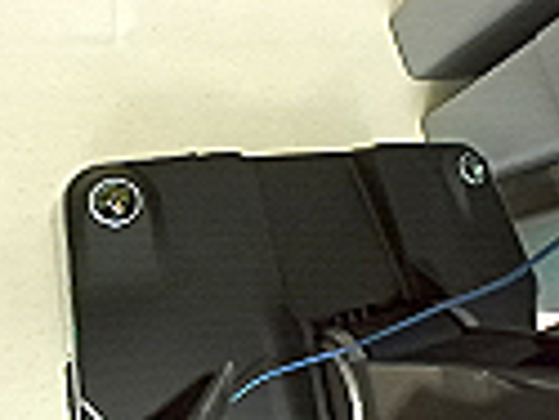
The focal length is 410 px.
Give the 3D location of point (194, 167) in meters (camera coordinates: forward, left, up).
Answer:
(0.499, 0.104, 0.052)

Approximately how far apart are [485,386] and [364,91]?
0.85 meters

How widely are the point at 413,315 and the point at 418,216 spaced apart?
0.16 metres

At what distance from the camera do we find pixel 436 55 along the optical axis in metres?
0.96

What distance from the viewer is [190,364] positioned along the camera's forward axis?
427 millimetres

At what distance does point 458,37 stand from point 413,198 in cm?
52.5

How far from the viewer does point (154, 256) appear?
45.3 centimetres

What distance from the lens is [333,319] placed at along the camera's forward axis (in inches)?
19.77

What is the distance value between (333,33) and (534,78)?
1.568ft

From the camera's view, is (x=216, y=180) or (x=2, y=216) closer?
(x=216, y=180)

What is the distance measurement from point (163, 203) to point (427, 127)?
762mm

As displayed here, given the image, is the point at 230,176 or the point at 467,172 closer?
the point at 230,176

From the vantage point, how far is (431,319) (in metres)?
0.44

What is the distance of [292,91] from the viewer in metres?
0.93

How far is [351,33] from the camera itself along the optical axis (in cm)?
103.0

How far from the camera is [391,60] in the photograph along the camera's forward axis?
105.9 centimetres

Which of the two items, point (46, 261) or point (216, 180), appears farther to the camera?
point (46, 261)

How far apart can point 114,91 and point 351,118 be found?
1.713ft

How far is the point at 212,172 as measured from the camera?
0.50 m

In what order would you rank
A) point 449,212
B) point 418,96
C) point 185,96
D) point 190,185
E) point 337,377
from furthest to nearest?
point 418,96 > point 185,96 > point 449,212 > point 190,185 > point 337,377

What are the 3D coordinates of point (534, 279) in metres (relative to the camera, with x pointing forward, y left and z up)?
(0.631, -0.403, -0.110)

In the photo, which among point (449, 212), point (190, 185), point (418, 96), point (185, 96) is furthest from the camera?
point (418, 96)

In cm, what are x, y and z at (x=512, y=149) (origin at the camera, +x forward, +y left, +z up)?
(79.6, -46.3, 12.0)
